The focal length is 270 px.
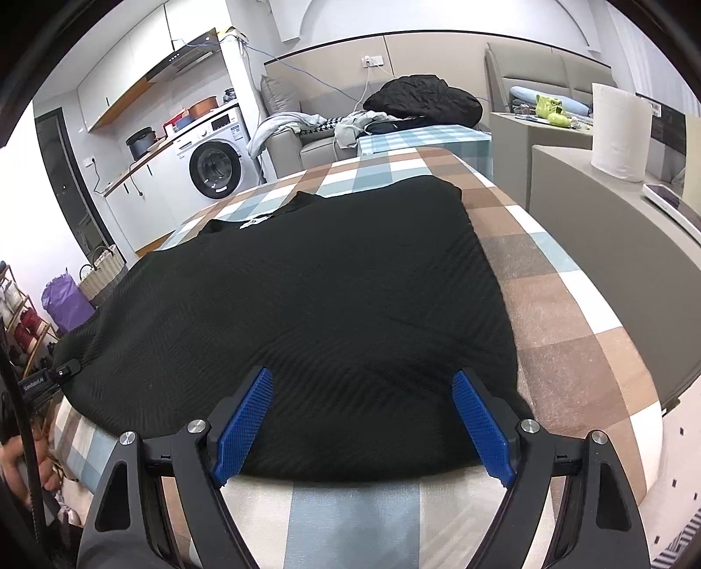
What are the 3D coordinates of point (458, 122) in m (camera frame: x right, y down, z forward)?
(0.657, -1.210, 1.443)

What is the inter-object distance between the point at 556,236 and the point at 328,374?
1.262ft

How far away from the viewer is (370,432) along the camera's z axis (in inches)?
4.96

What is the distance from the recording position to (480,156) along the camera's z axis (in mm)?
1004

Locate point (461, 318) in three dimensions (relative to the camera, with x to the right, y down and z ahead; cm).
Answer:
(6.2, 1.1, 15.9)

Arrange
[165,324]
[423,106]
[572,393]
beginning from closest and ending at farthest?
1. [572,393]
2. [165,324]
3. [423,106]

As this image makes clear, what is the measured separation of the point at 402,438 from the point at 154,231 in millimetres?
3312

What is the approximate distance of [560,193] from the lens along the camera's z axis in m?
0.28

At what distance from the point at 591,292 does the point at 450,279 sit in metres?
0.13

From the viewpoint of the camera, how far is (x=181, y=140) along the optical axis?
169.1cm

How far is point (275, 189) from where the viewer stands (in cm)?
54.1

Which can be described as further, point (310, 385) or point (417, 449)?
point (310, 385)

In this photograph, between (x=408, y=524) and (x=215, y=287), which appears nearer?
(x=408, y=524)

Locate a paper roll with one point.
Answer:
(620, 131)

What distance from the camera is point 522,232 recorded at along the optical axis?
0.24 meters

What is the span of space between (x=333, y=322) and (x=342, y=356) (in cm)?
3.1

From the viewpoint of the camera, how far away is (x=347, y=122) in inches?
58.54

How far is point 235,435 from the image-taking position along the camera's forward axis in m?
0.08
